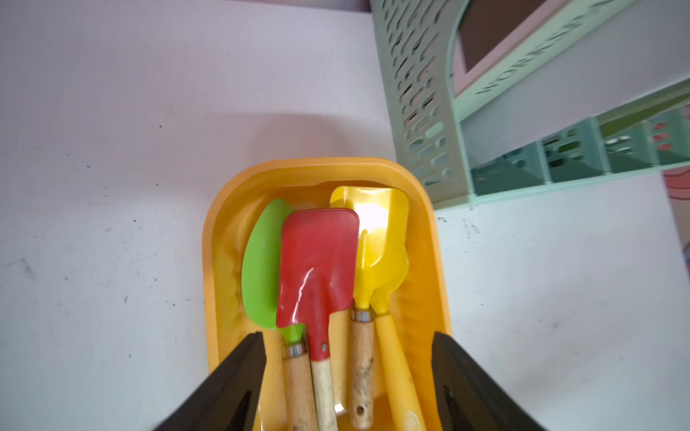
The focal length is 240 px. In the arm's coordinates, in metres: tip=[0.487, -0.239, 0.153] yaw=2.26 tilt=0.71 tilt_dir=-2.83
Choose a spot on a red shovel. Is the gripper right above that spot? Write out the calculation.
Red shovel: at (317, 261)
Spot straight below the gripper: (308, 303)
Error right in the image ≈ 0.005 m
Error up in the image ≈ 0.031 m
Image right, in the arm's axes = (cos(yaw), sin(yaw)) = (cos(2.26), sin(2.26)) = (-0.636, 0.772)
Image up, in the arm's axes = (-sin(yaw), cos(yaw)) = (-0.772, -0.636)
Move = error right * image right + error up * image up = 0.005 * (-0.636, 0.772) + 0.031 * (-0.772, -0.636) = (-0.027, -0.016) m
Goal = tip + move = (0.487, -0.239) + (-0.027, -0.016) = (0.460, -0.255) m
Distance to move = sqrt((-0.027)^2 + (-0.016)^2) = 0.031 m
Lined up (within 0.02 m)? 0.031 >= 0.02, so no
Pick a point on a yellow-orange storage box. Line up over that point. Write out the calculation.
Yellow-orange storage box: at (317, 166)
Spot straight below the gripper: (308, 303)
Error right in the image ≈ -0.001 m
Error up in the image ≈ 0.093 m
Image right, in the arm's axes = (cos(yaw), sin(yaw)) = (cos(2.26), sin(2.26)) = (-0.636, 0.772)
Image up, in the arm's axes = (-sin(yaw), cos(yaw)) = (-0.772, -0.636)
Move = error right * image right + error up * image up = -0.001 * (-0.636, 0.772) + 0.093 * (-0.772, -0.636) = (-0.071, -0.060) m
Goal = tip + move = (0.487, -0.239) + (-0.071, -0.060) = (0.416, -0.299) m
Distance to move = sqrt((-0.071)^2 + (-0.060)^2) = 0.093 m
Lined up before the move (within 0.02 m)? 0.093 >= 0.02, so no
